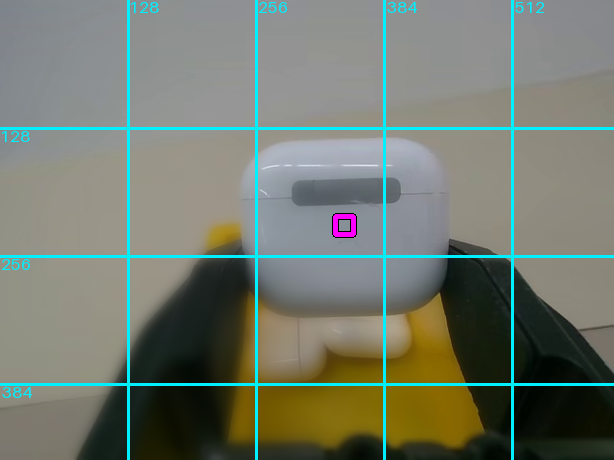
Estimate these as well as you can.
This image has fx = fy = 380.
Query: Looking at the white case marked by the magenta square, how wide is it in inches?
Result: around 1.9 inches
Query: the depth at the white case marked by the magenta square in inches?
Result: around 3.3 inches
